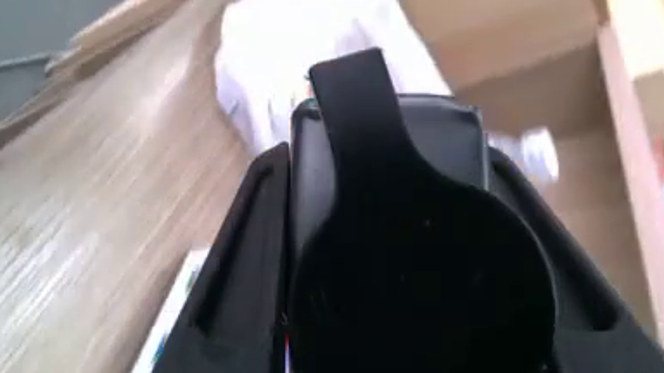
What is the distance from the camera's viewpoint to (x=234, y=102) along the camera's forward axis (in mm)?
410

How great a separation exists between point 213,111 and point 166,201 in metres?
0.087

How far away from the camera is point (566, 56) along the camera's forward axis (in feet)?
2.577

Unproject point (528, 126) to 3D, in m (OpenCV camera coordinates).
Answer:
(0.296, -0.090, 0.855)

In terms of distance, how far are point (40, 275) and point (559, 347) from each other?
0.841 ft

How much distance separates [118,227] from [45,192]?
45 mm

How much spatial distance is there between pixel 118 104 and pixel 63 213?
0.079 m

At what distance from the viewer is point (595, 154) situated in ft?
2.477

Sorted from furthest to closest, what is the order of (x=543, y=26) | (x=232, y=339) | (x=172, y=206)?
(x=543, y=26) > (x=172, y=206) > (x=232, y=339)

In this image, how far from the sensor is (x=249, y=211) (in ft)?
0.340

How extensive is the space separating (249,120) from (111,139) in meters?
0.114

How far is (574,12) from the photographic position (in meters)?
0.767

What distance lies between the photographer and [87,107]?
31.3cm

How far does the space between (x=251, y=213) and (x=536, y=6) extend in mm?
775

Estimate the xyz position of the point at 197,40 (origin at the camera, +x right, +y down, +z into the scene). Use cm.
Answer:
(-9.7, -10.6, 40.8)

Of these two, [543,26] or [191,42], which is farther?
[543,26]

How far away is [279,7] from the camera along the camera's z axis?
43.8cm

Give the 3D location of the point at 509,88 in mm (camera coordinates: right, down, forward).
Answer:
(260, -144, 833)

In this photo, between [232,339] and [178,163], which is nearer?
[232,339]

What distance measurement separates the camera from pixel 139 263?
31.9 cm

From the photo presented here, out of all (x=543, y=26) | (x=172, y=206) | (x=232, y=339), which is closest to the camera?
(x=232, y=339)

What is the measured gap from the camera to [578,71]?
791mm

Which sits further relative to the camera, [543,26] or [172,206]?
[543,26]
